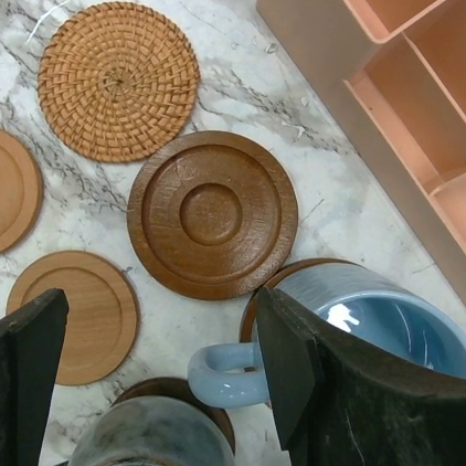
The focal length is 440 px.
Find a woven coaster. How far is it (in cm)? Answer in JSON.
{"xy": [118, 69], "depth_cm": 28.7}
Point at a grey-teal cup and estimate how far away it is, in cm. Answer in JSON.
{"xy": [425, 337], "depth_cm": 23.0}
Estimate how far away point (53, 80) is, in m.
0.29
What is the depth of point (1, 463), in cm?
9.2
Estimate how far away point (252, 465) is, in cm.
28.9
